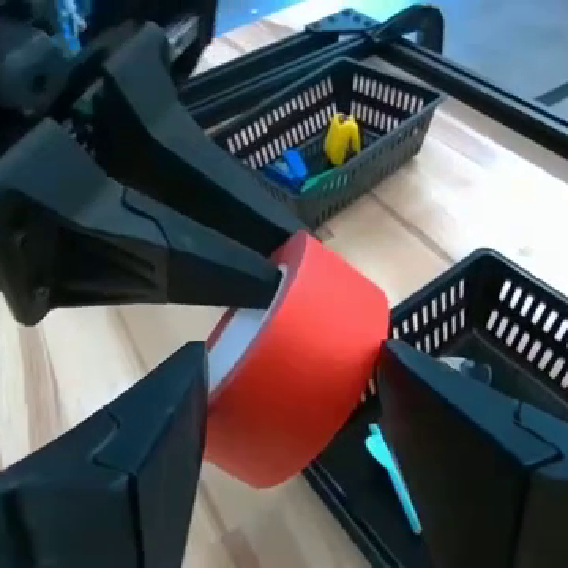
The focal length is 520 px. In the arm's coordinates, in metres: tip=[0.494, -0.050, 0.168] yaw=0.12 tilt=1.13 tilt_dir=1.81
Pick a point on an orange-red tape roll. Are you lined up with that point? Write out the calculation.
Orange-red tape roll: pixel (292, 352)
Going straight down, the gripper lands at: (306, 368)
Error right in the picture ≈ -0.001 m
Error up in the picture ≈ -0.002 m
Picture right, in the arm's axes = (cos(yaw), sin(yaw)) = (cos(0.12), sin(0.12)) = (0.993, 0.120)
Picture up, in the arm's axes = (-sin(yaw), cos(yaw)) = (-0.120, 0.993)
Move = error right × picture right + error up × picture up = -0.001 × (0.993, 0.120) + (-0.002) × (-0.120, 0.993) = (-0.001, -0.002) m
Target = tip + move = (0.494, -0.050) + (-0.001, -0.002) = (0.493, -0.052) m
Length of the move = √((-0.001)² + (-0.002)²) = 0.002 m
Lined up (within 0.02 m)? 0.002 < 0.02, so yes
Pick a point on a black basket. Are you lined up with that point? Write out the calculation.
Black basket: pixel (390, 104)
Going straight down, the gripper lands at: (306, 368)
Error right in the picture ≈ 0.069 m
Error up in the picture ≈ 0.341 m
Picture right, in the arm's axes = (cos(yaw), sin(yaw)) = (cos(0.12), sin(0.12)) = (0.993, 0.120)
Picture up, in the arm's axes = (-sin(yaw), cos(yaw)) = (-0.120, 0.993)
Move = error right × picture right + error up × picture up = 0.069 × (0.993, 0.120) + 0.341 × (-0.120, 0.993) = (0.028, 0.347) m
Target = tip + move = (0.494, -0.050) + (0.028, 0.347) = (0.522, 0.297) m
Length of the move = √(0.028² + 0.347²) = 0.348 m
Lined up (within 0.02 m)? 0.348 ≥ 0.02, so no
